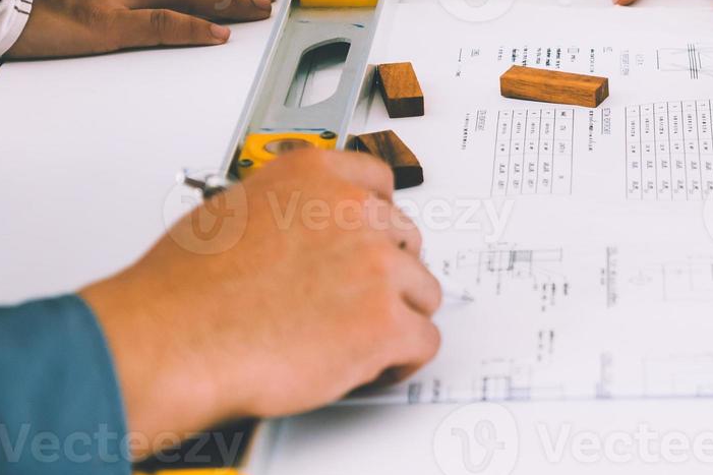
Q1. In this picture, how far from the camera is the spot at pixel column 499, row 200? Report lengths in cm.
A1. 90.2

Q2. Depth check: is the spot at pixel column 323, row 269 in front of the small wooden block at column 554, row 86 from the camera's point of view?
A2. Yes.

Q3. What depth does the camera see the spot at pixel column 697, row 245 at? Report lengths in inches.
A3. 34.1

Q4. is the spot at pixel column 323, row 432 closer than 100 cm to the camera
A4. Yes.

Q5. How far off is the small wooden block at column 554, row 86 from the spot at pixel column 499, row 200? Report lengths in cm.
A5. 9.9

